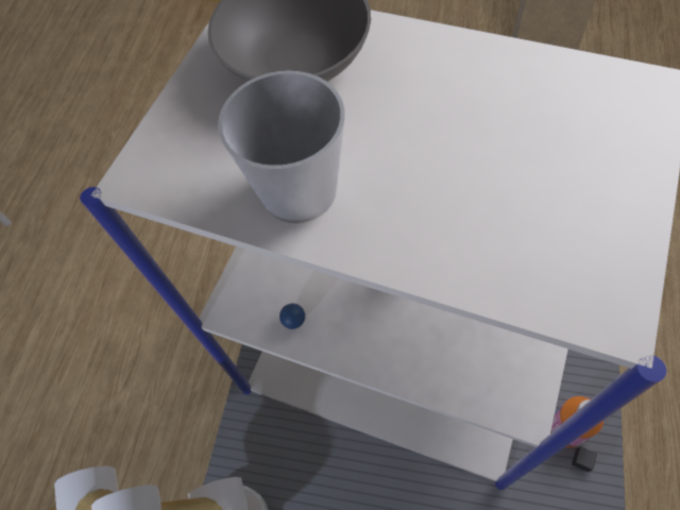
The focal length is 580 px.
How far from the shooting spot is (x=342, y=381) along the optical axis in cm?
100.9

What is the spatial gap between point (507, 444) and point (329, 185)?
680 millimetres

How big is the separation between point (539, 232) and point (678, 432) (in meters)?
1.460

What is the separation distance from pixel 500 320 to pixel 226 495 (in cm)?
57.3

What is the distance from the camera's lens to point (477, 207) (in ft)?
1.503

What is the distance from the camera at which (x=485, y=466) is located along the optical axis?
3.035 feet

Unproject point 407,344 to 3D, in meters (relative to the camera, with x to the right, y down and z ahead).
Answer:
(0.084, 0.112, 0.721)

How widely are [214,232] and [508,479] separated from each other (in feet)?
1.995

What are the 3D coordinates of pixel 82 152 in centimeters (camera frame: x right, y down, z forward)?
(-98.6, -39.3, 222.2)

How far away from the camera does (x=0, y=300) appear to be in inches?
76.40

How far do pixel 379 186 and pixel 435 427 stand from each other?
60.7cm

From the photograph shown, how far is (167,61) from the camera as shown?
7.956 ft

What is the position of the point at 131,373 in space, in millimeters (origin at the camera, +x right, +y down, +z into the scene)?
(-641, 364, 1781)

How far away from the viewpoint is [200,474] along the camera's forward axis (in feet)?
5.325

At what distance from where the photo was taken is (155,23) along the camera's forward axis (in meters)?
2.542

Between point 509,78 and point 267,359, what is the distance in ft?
2.251

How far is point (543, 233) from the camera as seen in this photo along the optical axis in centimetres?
44.3

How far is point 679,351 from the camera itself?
1681 millimetres
